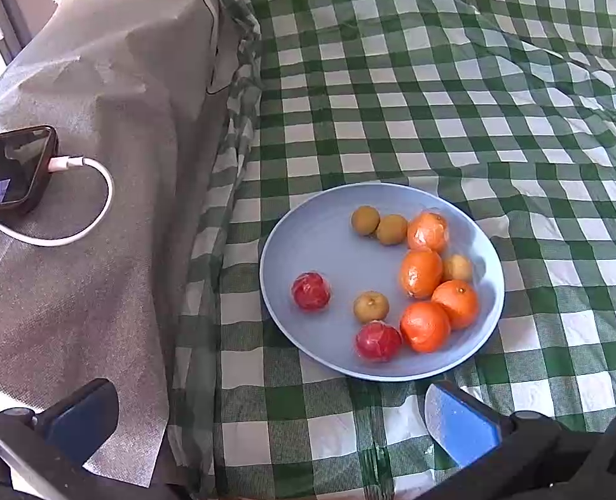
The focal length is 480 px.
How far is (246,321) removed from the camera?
0.367 metres

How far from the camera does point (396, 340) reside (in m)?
0.333

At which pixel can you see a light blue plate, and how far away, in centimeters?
(308,240), 41.1 centimeters

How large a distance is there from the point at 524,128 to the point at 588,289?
24.2 centimetres

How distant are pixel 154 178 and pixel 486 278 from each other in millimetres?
278

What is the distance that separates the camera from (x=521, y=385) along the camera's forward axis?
0.327 meters

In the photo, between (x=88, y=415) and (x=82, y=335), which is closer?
(x=88, y=415)

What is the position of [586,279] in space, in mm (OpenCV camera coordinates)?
(259, 24, 384)

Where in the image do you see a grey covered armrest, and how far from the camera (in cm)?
(67, 291), 24.5 cm

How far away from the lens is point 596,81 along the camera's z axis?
22.10 inches

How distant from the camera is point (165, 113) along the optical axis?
396 mm

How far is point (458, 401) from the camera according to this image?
0.120 m

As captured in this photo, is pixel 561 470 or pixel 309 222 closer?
pixel 561 470

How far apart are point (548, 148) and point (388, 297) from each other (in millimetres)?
306

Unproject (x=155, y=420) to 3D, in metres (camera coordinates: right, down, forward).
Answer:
(-0.093, 0.104, 0.266)

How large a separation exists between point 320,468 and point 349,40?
22.04 inches

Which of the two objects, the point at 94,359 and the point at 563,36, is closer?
the point at 94,359

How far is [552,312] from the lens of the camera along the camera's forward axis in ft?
1.199

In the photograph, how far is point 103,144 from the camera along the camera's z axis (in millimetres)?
318
